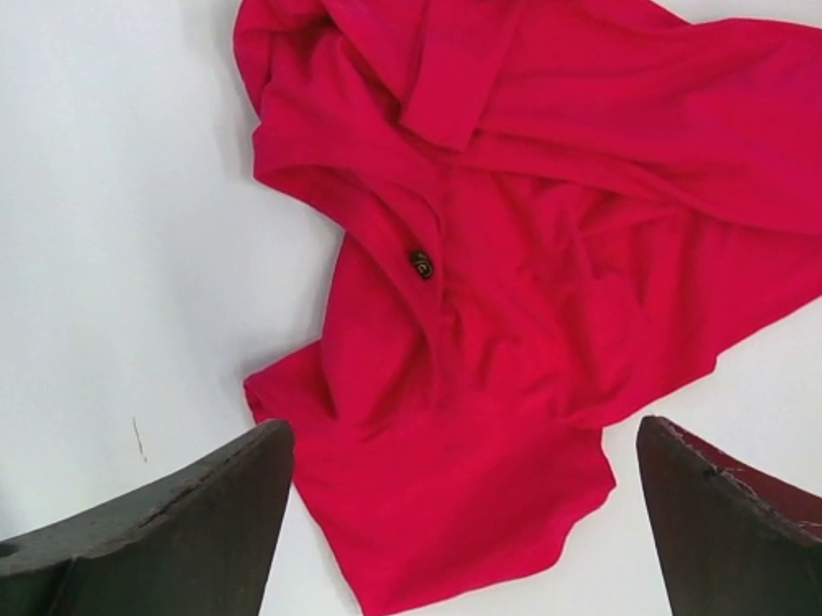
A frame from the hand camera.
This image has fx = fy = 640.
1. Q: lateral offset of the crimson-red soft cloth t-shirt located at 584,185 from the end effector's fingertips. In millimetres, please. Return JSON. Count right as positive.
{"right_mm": 71}
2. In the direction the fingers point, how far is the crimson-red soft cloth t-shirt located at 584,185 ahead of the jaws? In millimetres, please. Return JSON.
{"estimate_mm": 242}
